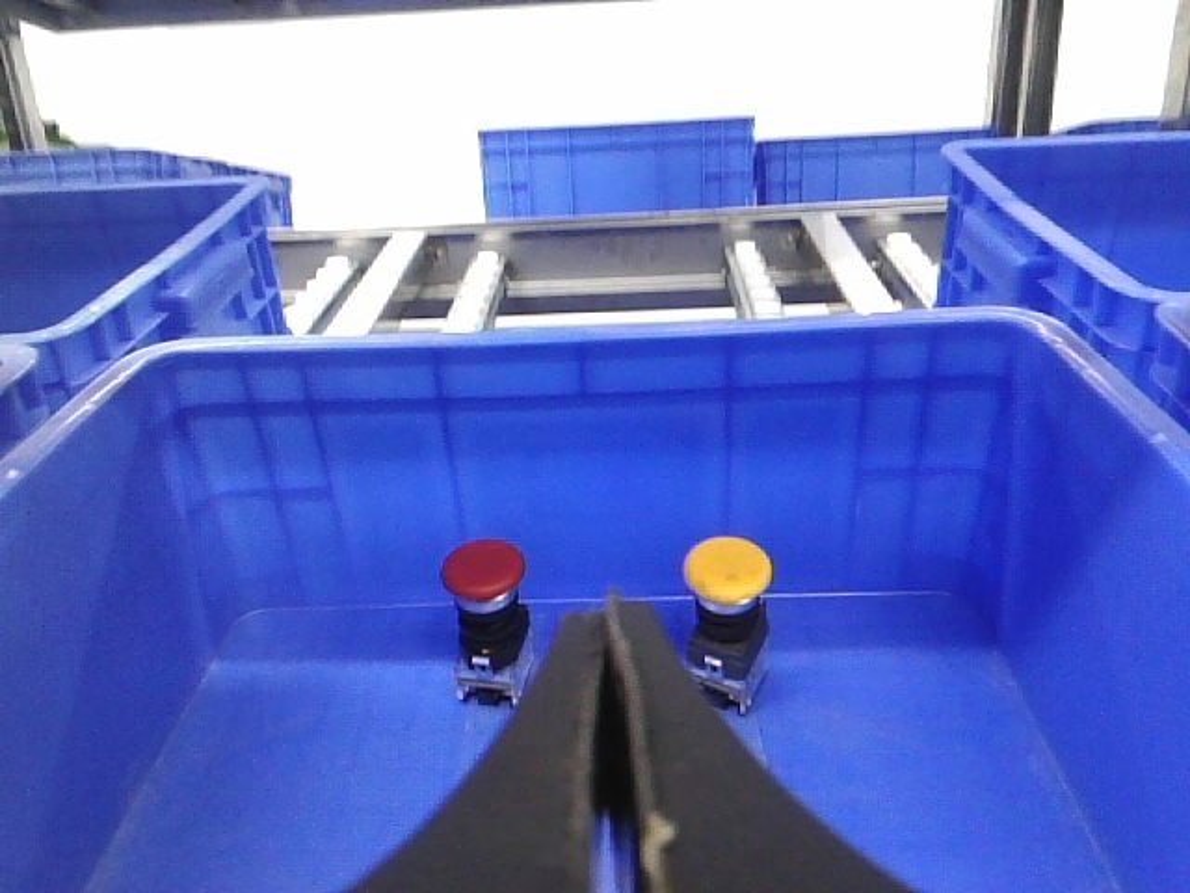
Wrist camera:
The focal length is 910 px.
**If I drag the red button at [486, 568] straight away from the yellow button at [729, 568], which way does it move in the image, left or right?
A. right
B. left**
B

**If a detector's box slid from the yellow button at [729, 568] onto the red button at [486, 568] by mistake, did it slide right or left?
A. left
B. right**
A

